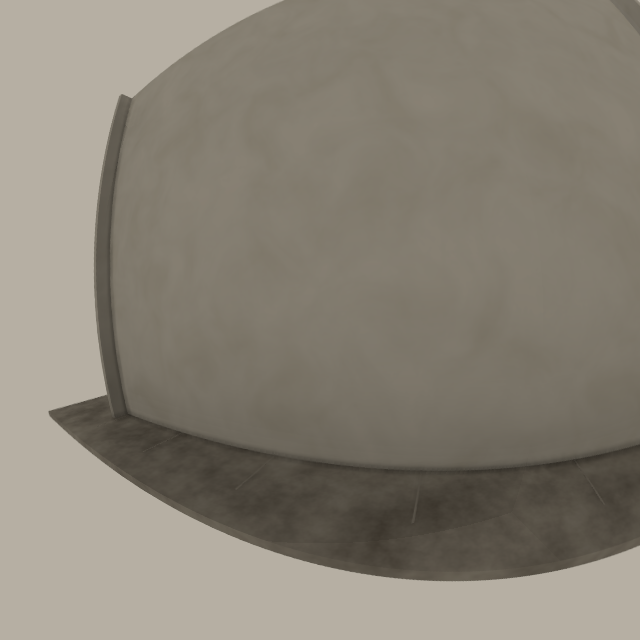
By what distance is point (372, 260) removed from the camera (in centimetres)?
104.2

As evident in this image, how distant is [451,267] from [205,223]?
1.190 meters

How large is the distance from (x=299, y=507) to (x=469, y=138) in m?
1.533

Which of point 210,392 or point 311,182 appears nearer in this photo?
point 311,182

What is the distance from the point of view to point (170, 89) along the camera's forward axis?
57.75 inches

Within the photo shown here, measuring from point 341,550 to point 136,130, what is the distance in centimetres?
292.0

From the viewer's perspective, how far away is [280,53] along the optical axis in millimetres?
1105

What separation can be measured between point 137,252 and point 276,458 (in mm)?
1565

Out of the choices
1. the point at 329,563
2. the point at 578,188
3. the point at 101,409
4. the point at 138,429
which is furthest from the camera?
the point at 101,409

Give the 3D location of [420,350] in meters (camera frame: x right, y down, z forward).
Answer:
(0.370, 0.112, 0.999)

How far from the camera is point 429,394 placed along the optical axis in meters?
0.996

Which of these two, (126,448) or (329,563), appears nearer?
(329,563)

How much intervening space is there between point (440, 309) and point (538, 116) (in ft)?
3.133

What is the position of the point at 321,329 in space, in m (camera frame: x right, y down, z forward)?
(0.006, 0.038, 1.144)

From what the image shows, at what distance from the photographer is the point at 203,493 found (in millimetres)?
947

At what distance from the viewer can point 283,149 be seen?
1145 mm

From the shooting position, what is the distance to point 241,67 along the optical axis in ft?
3.964

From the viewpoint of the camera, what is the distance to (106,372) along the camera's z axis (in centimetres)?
172.3

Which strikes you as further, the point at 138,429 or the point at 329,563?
the point at 138,429

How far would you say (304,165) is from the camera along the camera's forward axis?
111.3cm

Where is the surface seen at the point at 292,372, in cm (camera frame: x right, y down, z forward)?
(-11.9, 22.7, 121.1)

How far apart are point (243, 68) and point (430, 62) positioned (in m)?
1.092

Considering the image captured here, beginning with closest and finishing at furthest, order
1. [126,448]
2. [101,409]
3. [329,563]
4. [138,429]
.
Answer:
[329,563] → [126,448] → [138,429] → [101,409]
